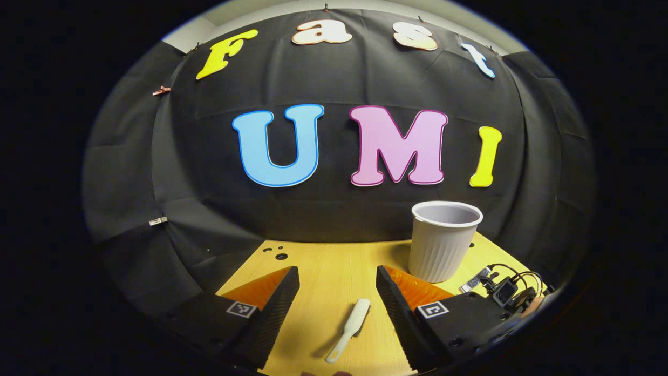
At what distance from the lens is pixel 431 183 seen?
1.802 feet

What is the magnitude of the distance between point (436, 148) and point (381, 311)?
601 millimetres

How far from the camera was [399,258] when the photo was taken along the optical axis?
0.575 metres

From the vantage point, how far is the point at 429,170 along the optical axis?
1.783 ft

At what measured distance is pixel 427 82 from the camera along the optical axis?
0.455 meters

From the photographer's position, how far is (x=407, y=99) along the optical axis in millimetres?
478

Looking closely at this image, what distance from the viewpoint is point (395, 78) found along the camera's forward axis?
18.13 inches

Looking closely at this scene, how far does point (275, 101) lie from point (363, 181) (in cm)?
43.5

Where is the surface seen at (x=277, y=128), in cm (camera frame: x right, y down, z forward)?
(-18.8, -22.6, 52.3)

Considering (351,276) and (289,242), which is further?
(289,242)

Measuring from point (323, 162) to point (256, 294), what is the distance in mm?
509

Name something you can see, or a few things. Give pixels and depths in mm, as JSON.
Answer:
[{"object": "garbage bin", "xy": [442, 240], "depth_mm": 367}]

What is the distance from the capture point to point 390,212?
611 mm

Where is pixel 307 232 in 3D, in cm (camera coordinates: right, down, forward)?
(-10.4, 20.1, 65.9)

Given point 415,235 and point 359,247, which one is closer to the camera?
point 415,235

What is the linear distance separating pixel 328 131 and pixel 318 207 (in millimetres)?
304

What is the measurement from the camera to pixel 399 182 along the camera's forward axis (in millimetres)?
569
